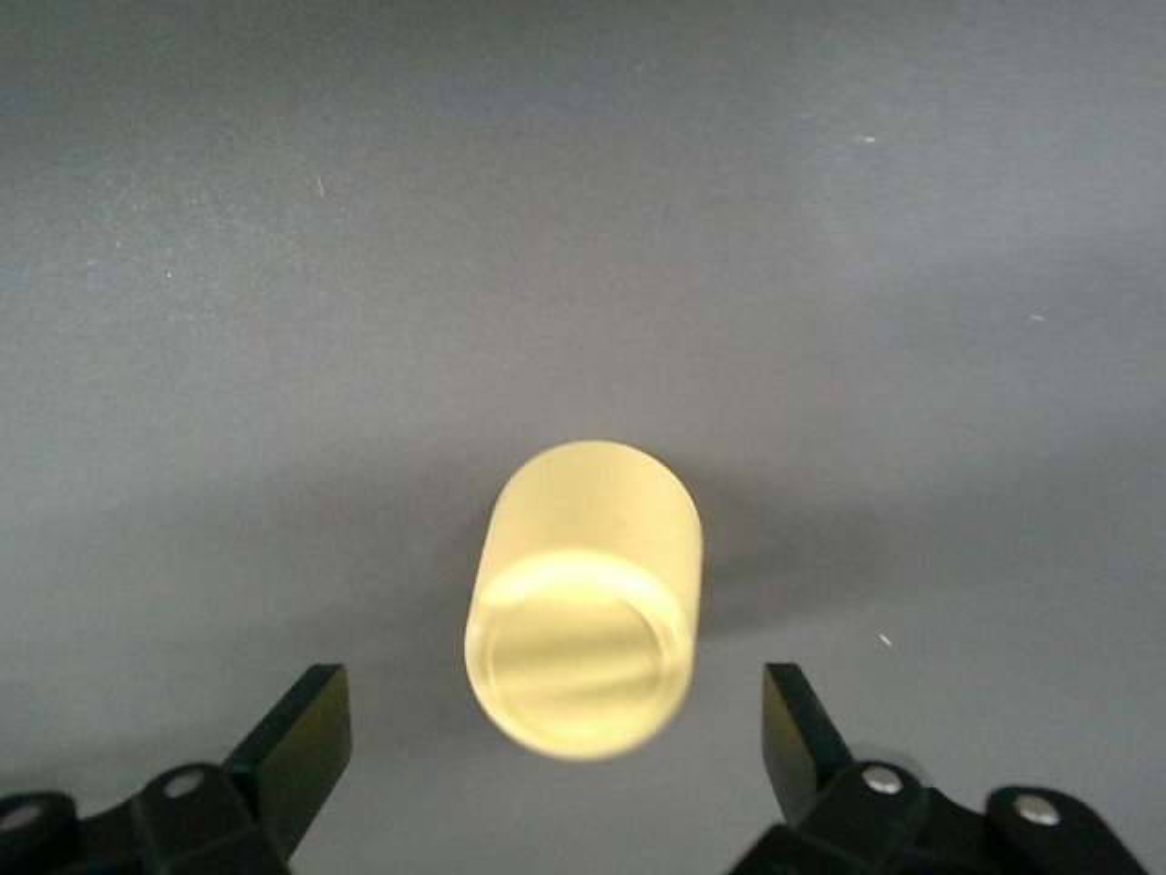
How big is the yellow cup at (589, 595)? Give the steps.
True span ≈ 9.6 cm
Endpoints: (558, 755), (620, 445)
Span in pixels = √((620 - 558)² + (755 - 445)²) = 316 px
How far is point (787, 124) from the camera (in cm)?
22.2
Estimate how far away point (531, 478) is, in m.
0.227
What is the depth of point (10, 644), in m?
0.267
